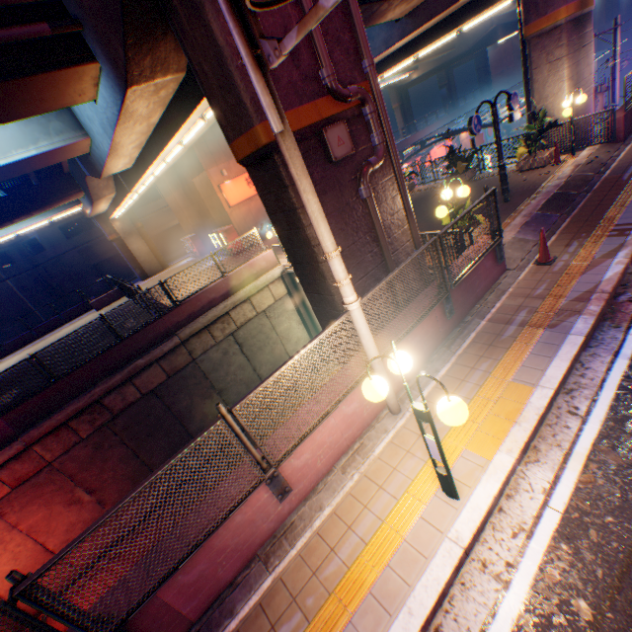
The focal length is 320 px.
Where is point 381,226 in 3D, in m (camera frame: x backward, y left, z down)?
(-6.76, -1.41, -1.91)

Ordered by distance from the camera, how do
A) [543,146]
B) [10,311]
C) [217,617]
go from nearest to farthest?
[217,617] → [543,146] → [10,311]

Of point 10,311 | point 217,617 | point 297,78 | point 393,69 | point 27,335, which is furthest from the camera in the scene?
point 10,311

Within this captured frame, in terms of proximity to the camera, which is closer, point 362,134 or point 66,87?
point 362,134

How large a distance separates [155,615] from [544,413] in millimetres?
5765

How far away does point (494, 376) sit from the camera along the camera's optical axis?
17.9ft

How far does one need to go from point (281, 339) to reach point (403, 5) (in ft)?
51.1

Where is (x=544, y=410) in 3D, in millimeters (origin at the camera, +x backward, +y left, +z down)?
(-4664, -3374, 1392)

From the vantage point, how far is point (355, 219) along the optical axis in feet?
22.1

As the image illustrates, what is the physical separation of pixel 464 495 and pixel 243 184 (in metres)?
22.9

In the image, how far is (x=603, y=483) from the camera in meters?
3.79

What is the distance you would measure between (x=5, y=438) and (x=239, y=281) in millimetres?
10064

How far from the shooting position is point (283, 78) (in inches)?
209

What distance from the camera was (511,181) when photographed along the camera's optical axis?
1307cm

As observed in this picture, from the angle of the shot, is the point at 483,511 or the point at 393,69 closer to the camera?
the point at 483,511

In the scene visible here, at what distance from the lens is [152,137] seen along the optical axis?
11047mm

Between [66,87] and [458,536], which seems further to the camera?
[66,87]

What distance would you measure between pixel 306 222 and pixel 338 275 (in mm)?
2237

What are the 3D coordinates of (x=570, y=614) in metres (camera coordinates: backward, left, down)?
(-3.05, -2.45, 2.88)

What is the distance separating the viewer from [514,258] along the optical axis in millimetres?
8156

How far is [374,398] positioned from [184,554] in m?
2.88

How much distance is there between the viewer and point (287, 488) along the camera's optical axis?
4.57 metres

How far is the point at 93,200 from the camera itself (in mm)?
19672
